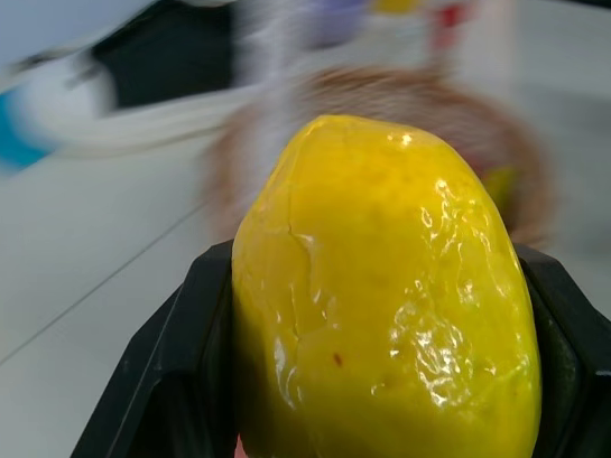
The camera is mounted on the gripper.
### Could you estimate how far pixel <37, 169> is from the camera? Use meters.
Approx. 0.43 m.

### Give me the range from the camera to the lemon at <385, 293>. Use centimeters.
Approx. 6 cm.

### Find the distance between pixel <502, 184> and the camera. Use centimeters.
Approx. 25 cm.

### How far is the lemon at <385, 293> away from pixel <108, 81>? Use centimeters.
Approx. 42 cm.

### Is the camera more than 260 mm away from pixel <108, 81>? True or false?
True.

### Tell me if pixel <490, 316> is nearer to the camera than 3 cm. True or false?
False.

